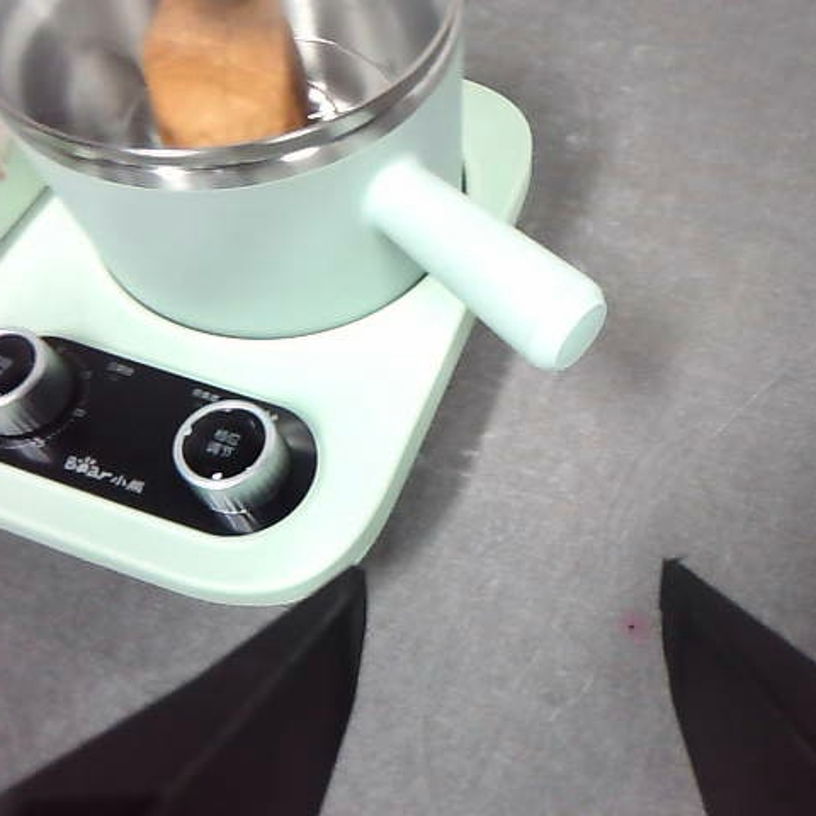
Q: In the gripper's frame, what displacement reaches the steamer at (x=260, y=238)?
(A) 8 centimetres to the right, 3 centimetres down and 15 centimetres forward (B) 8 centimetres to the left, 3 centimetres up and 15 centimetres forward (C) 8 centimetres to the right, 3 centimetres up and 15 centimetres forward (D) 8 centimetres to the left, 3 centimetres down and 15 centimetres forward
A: B
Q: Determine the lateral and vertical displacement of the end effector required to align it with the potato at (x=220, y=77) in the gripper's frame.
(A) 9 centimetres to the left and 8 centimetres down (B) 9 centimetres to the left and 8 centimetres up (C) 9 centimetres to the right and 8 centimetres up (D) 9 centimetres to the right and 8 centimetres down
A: B
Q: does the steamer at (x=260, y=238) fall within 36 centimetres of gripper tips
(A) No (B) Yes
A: B
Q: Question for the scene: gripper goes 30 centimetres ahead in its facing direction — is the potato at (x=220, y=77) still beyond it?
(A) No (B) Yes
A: A
